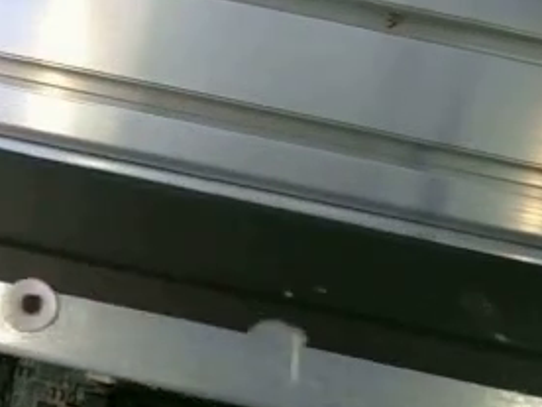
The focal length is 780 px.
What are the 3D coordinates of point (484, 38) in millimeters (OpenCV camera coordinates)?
(68, -53, 260)

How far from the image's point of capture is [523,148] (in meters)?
0.256

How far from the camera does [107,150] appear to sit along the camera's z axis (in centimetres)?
24.7

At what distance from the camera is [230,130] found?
9.90 inches

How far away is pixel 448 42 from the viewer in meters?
0.260

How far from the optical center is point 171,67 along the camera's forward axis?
25.1 cm

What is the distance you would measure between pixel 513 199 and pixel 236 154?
0.295 feet

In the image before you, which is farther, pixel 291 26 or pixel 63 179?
pixel 291 26

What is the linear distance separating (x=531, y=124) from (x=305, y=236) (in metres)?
0.203

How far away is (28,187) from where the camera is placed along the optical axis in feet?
0.232

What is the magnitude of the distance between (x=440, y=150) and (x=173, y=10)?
9.7 centimetres

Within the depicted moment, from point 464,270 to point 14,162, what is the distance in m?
0.043

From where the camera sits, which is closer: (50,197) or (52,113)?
(50,197)

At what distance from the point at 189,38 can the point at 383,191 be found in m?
0.079

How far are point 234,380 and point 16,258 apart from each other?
2.3 centimetres

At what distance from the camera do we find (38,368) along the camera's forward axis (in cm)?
21.9

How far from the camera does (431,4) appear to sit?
10.15 inches

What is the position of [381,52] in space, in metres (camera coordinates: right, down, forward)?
(0.035, -0.049, 0.257)

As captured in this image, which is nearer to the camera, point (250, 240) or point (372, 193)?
point (250, 240)

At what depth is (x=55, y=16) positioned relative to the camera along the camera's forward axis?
0.247m

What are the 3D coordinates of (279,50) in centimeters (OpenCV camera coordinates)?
(0.2, -4.9, 25.5)
